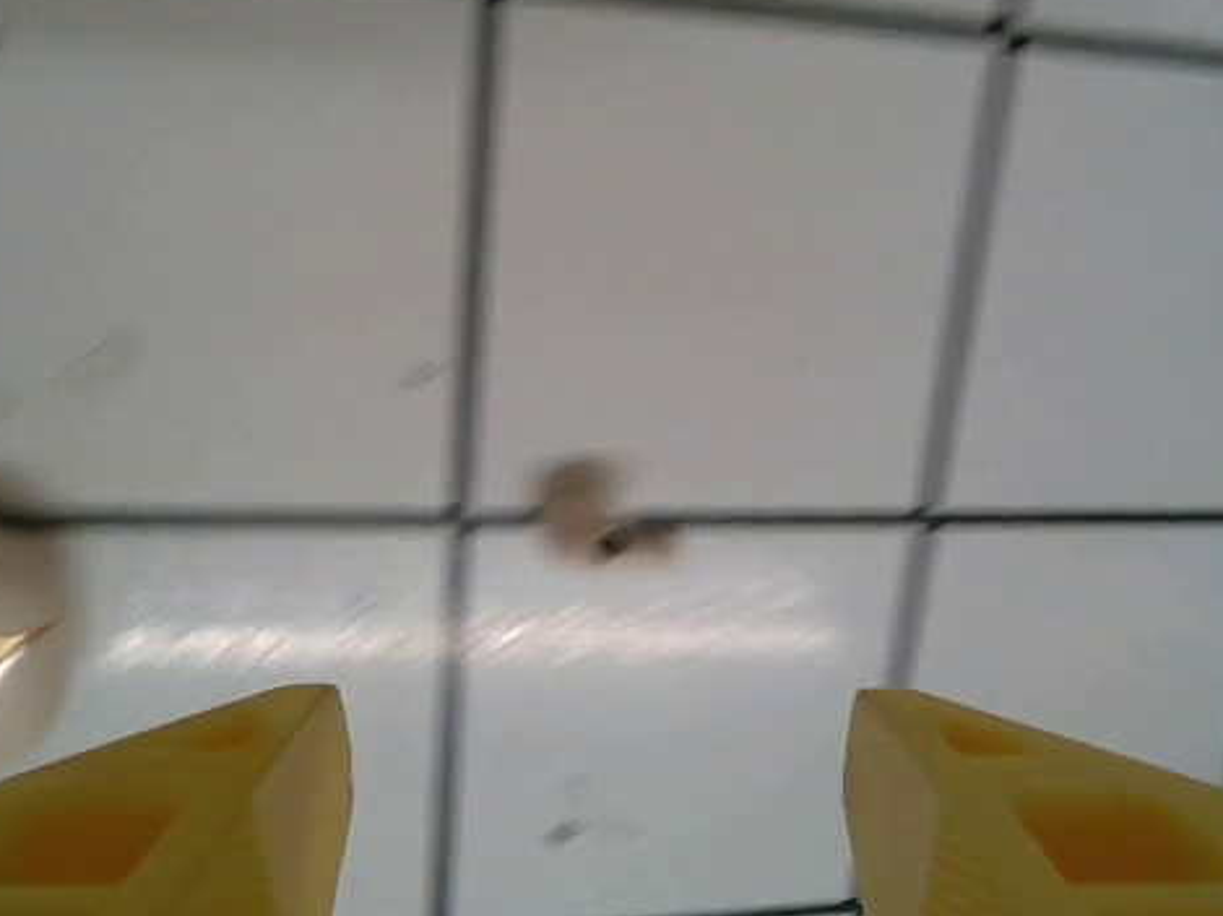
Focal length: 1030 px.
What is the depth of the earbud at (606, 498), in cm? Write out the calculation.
Real span ≈ 2.1 cm
Edges: (606, 461), (606, 563)
Apparent span = 563 − 461 = 102 px
Depth = focal length × real span ÷ apparent span = 1030 × 2.1 ÷ 102 = 21.2 cm
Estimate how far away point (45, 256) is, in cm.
17.5
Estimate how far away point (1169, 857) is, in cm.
6.8
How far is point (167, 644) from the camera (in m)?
0.20
